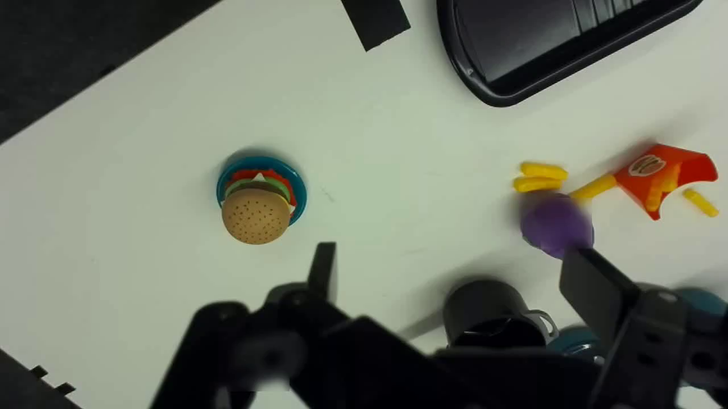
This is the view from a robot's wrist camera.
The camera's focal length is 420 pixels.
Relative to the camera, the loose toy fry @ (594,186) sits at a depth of 500 millimeters.
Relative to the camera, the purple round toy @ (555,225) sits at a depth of 465 millimeters.
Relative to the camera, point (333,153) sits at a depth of 466 millimeters.
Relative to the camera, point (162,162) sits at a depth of 456 millimeters.
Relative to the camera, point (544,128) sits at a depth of 469 millimeters.
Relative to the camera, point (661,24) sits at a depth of 404 millimeters.
